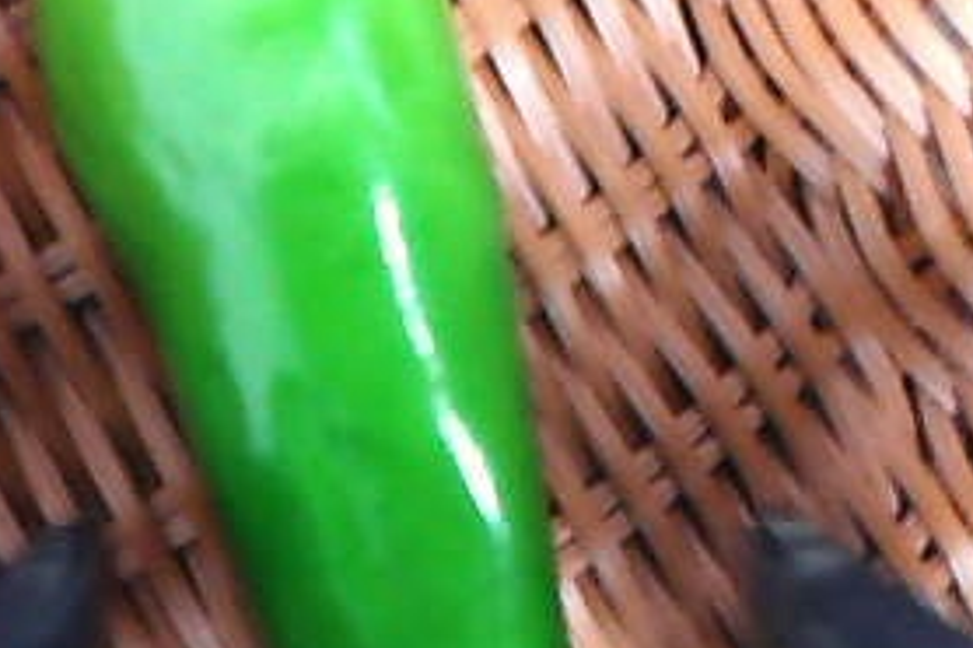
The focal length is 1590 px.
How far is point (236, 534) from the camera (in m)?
0.131
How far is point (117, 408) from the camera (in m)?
0.154
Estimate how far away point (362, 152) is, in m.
0.125
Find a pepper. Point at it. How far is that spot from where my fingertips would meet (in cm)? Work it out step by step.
Where the fingertips would meet: at (428, 565), depth ≈ 13.3 cm
Pepper: at (274, 145), depth ≈ 12.4 cm
Forward = object depth − fingertip depth = 12.4 − 13.3 = -0.9 cm
Right of the fingertips ≈ -1.2 cm
Down from the fingertips ≈ -3.5 cm
Total distance = √(forward² + right² + down²) = √((-0.9)² + (-1.2)² + (-3.5)²) = 3.8 cm
